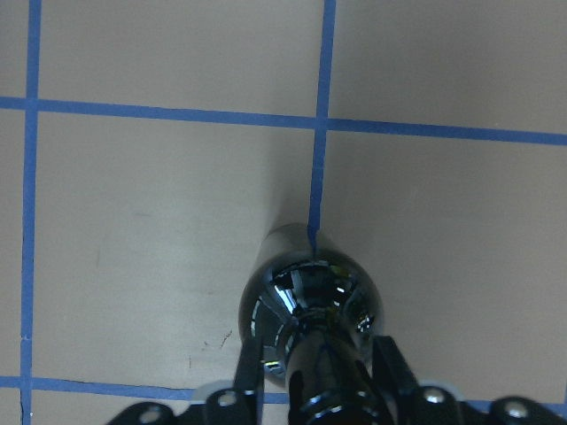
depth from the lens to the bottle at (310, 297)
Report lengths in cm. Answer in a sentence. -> In camera coordinates, the bottle at (310, 297) has a depth of 18.2 cm.
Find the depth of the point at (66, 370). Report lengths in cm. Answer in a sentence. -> In camera coordinates, the point at (66, 370) has a depth of 35.6 cm.
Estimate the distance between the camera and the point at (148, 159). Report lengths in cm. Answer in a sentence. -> From the viewpoint of this photo, the point at (148, 159) is 34.4 cm away.
